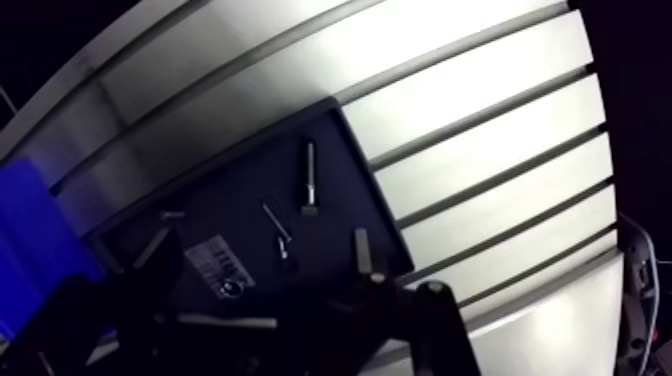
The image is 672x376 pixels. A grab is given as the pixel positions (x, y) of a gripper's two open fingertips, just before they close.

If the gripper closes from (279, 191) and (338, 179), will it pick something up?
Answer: Yes

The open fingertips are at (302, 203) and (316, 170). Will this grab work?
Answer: No

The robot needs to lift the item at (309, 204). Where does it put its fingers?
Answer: [[286, 175], [332, 174]]

